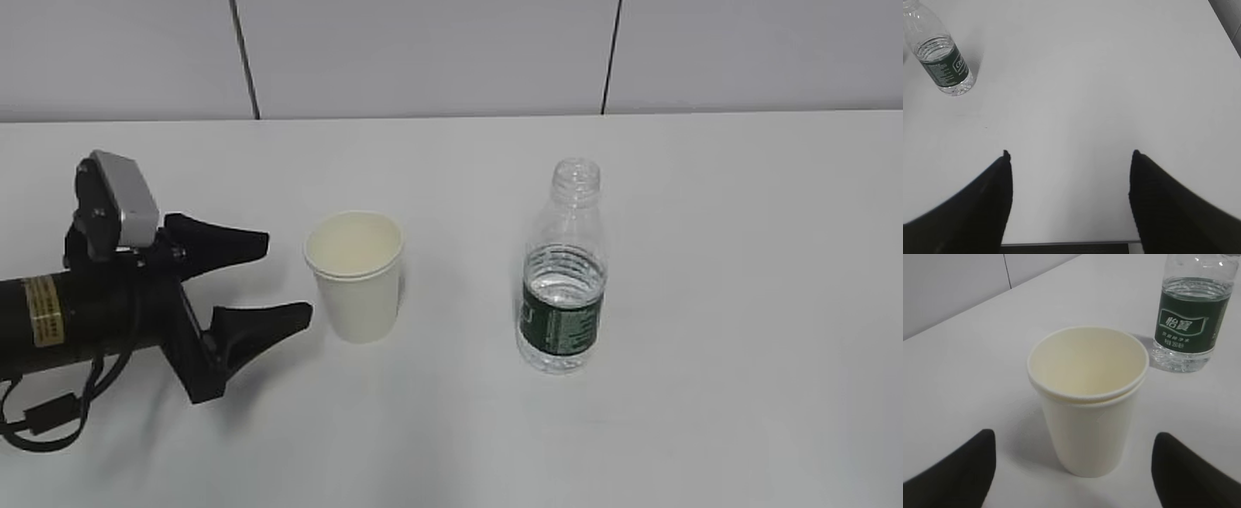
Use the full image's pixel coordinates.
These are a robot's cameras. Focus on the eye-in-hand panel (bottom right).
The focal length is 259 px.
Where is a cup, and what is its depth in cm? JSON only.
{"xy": [1088, 399], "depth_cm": 12.8}
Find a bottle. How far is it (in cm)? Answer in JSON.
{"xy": [1190, 315], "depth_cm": 23.9}
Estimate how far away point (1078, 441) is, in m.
0.156
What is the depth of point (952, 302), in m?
0.424
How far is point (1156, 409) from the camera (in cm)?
24.0
